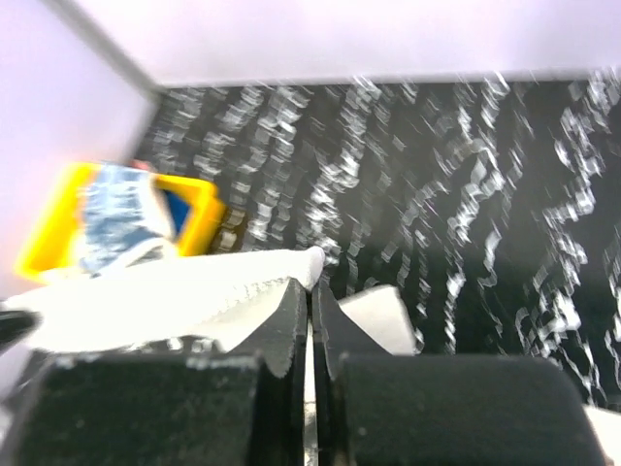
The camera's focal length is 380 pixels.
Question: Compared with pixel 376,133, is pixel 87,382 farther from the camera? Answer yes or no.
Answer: No

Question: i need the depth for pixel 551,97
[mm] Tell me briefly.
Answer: Approximately 550 mm.

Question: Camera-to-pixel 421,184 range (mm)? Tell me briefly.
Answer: Somewhere near 569 mm.

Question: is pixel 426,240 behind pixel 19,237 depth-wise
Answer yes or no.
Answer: No

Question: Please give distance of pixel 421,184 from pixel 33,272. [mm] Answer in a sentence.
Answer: The distance is about 727 mm.

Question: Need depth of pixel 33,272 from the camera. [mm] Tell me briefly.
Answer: Approximately 717 mm.

